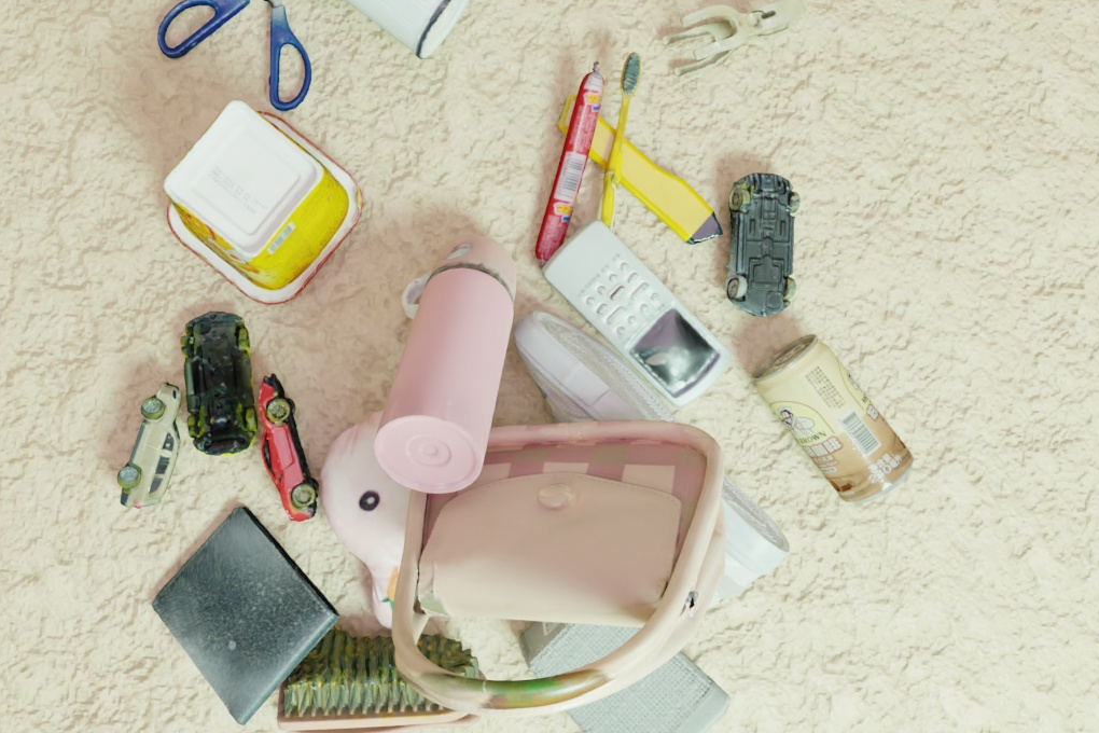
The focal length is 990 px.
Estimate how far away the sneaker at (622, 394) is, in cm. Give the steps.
Edge pixels: (530, 314), (758, 579)
Physical span across the line of sight ≈ 24.7 cm
Apparent span = √((758 − 530)² + (579 − 314)²) = 350 px
Depth = focal length × physical span / apparent span = 990 × 24.7 / 350 = 69.9 cm
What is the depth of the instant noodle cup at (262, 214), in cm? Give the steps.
Edge pixels: (193, 145), (329, 257)
Physical span across the line of sight ≈ 11.9 cm
Apparent span = √((329 − 193)² + (257 − 145)²) = 176 px
Depth = focal length × physical span / apparent span = 990 × 11.9 / 176 = 66.9 cm
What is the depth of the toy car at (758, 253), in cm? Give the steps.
Edge pixels: (765, 173), (759, 316)
Physical span across the line of sight ≈ 10.6 cm
Apparent span = √((765 − 759)² + (316 − 173)²) = 143 px
Depth = focal length × physical span / apparent span = 990 × 10.6 / 143 = 73.4 cm
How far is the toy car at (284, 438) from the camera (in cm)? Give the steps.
Edge pixels: (263, 379), (305, 520)
Physical span across the line of sight ≈ 10.4 cm
Apparent span = √((305 − 263)² + (520 − 379)²) = 147 px
Depth = focal length × physical span / apparent span = 990 × 10.4 / 147 = 70.0 cm
